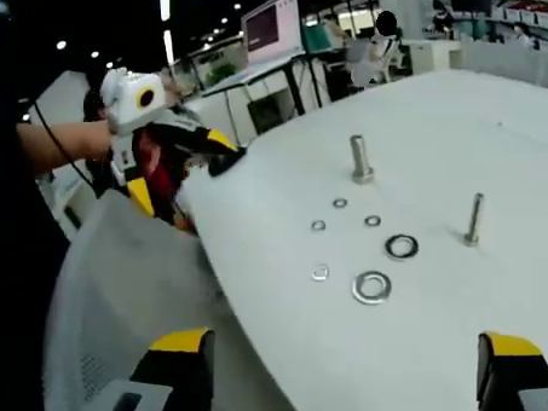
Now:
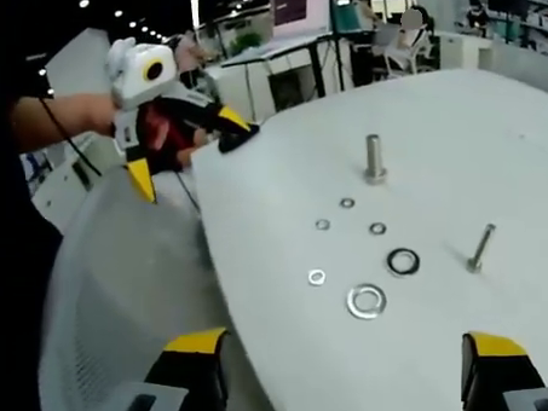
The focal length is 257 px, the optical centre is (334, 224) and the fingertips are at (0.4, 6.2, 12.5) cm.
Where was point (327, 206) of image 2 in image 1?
[320, 208]
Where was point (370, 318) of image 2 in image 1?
[377, 303]
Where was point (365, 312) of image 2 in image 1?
[371, 298]
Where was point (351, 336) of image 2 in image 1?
[359, 323]
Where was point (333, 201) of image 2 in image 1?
[326, 203]
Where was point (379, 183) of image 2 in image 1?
[368, 181]
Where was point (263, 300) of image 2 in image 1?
[268, 300]
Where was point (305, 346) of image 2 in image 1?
[315, 339]
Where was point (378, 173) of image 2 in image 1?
[365, 172]
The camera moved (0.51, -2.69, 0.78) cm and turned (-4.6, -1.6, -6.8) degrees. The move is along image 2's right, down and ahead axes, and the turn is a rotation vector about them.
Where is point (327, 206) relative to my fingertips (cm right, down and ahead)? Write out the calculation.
In image 1: (320, 208)
Lens distortion: small
Without the rotation = (320, 208) rotated by (4.6, 1.6, 6.8) degrees = (330, 186)
Parallax in y = 186 − 206 = -20 px
Pixels from centre = 186 − 224 = -38 px
Depth = (focal length × move down − pixels from centre × move ahead) ÷ parallax = (257 × (-2.69) − (-38) × 0.78) ÷ (-20) = (-691.33 − (-29.64)) ÷ (-20) = -661.69 ÷ (-20) = 33.1 cm
Right of the camera = (x − centre x) × depth ÷ focal length = (327 − 334) × 33.1 ÷ 257 = -0.9 cm
Down from the camera = (y − centre y) × depth ÷ focal length = (206 − 224) × 33.1 ÷ 257 = -2.3 cm
From the fingertips = (right, down, depth) − fingertips = (-0.9, -2.3, 33.1) − (0.4, 6.2, 12.5) = (-1.3, -8.5, 20.6) cm
Between the fingers? no
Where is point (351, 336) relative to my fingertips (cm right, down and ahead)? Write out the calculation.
In image 1: (359, 323)
Lens distortion: too large to triangulate
Estimated depth ≈ 20.7 cm
Right of the camera ≈ 1.4 cm
Down from the camera ≈ 9.7 cm
From the fingertips = (right, down, depth) − fingertips = (1.4, 9.7, 20.7) − (0.4, 6.2, 12.5) = (1.0, 3.5, 8.2) cm
Between the fingers? no
